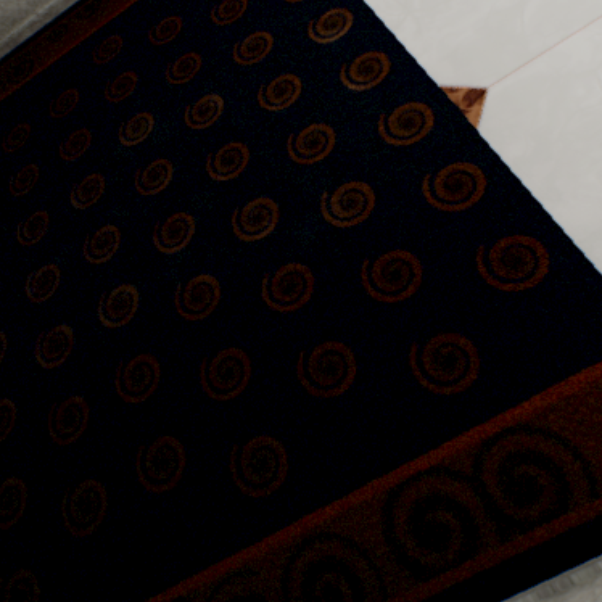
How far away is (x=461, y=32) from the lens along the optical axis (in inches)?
49.5

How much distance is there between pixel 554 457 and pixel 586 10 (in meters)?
1.00

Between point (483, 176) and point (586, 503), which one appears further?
point (483, 176)

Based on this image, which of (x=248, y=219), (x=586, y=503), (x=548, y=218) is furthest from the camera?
(x=248, y=219)

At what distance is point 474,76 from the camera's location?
1.21 metres

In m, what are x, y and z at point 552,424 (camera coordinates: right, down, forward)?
(0.45, 0.21, 0.96)

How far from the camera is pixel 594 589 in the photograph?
0.76 meters

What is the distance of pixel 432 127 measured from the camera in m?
1.20

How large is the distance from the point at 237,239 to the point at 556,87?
83 centimetres

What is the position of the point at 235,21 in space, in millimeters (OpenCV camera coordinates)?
(-209, -900, 1560)

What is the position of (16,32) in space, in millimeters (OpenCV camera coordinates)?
(-1129, -1073, 1928)

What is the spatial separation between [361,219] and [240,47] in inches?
29.4

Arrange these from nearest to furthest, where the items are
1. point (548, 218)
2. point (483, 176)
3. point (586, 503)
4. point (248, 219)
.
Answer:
point (586, 503) → point (548, 218) → point (483, 176) → point (248, 219)

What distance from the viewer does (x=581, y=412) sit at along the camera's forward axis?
0.94m

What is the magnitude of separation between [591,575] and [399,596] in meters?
0.32

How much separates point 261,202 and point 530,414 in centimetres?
78

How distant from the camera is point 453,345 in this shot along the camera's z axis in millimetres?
1054

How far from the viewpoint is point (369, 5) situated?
1.39m

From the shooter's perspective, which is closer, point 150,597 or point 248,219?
point 150,597

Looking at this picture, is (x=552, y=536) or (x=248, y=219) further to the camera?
(x=248, y=219)

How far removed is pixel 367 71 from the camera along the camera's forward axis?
132cm

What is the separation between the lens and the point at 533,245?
105 cm

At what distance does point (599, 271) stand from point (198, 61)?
128cm
